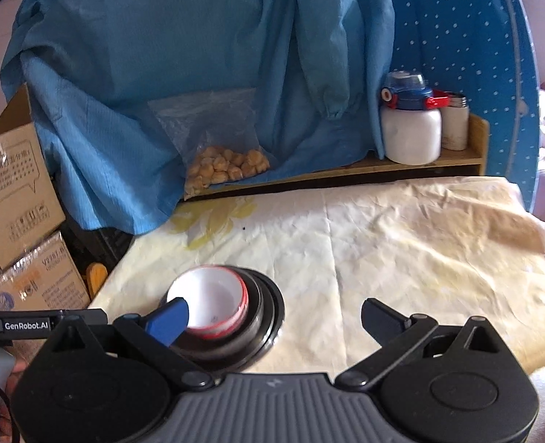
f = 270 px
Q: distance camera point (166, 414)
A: 4.0 centimetres.
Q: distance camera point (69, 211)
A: 39.6 centimetres.
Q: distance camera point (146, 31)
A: 33.5 centimetres.
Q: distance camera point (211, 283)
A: 29.3 centimetres.
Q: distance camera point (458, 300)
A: 25.4 centimetres.
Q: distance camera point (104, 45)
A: 31.6 centimetres.
